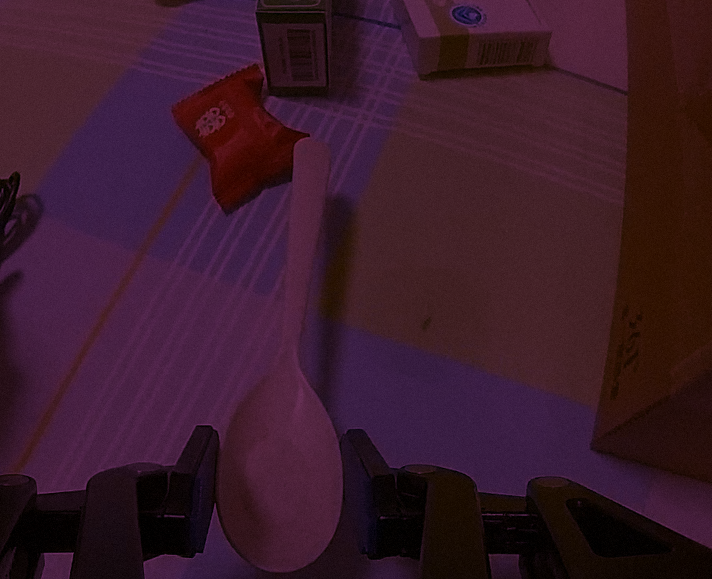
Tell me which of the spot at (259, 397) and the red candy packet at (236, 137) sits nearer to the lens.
The spot at (259, 397).

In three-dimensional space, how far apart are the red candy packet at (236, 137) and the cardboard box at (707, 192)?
18.3cm.

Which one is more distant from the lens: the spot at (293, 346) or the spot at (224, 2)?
The spot at (224, 2).

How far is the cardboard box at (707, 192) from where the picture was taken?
15.3cm.

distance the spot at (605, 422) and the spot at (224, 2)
29.5cm.

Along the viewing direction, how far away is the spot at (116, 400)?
21.3cm.

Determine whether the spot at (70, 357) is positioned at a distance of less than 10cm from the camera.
No.

